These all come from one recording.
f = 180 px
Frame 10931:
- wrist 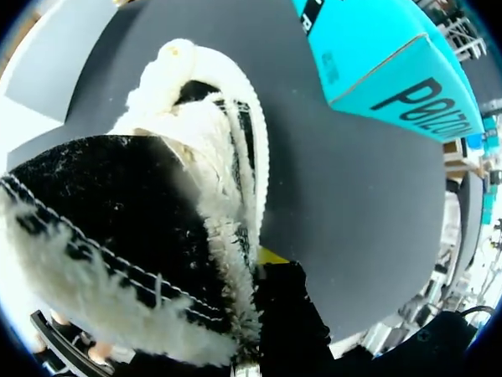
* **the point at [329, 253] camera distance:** 18.5 centimetres
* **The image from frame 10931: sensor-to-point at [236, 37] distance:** 17.0 centimetres
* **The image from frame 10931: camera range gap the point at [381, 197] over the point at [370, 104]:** 4.0 centimetres
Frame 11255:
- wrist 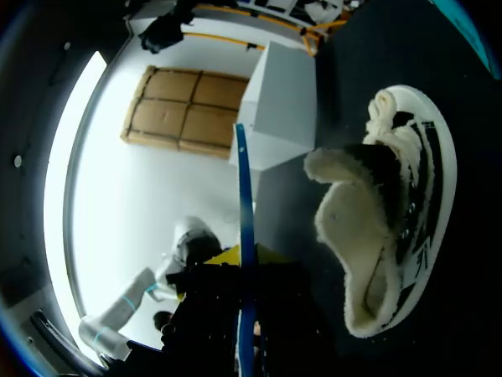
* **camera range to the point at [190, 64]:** 146.9 centimetres
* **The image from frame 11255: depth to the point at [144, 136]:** 127.7 centimetres
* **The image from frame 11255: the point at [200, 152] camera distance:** 139.6 centimetres
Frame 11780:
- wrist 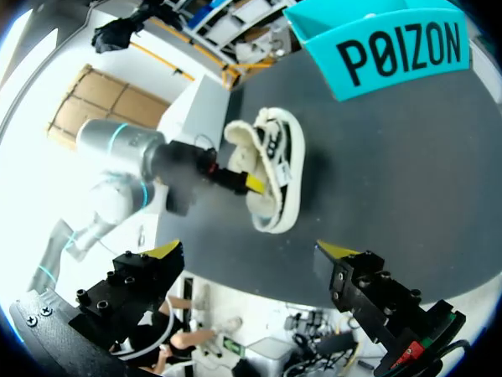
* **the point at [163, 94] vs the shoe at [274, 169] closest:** The shoe at [274, 169]
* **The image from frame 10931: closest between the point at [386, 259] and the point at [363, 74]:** The point at [363, 74]
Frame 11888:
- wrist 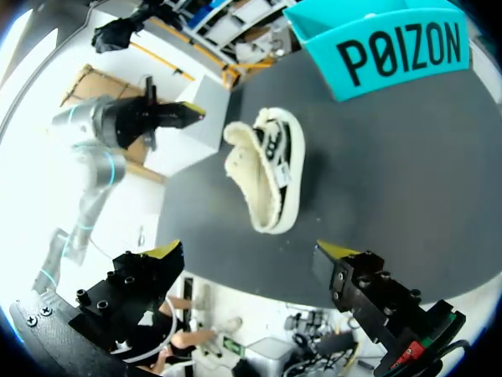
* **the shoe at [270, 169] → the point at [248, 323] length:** 133.1 centimetres
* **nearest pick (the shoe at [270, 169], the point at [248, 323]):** The shoe at [270, 169]
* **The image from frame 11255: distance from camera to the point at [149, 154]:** 138.6 centimetres
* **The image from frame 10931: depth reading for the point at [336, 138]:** 18.5 centimetres
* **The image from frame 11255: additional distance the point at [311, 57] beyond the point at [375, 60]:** 20.3 centimetres
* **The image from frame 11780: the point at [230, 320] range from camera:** 113.9 centimetres
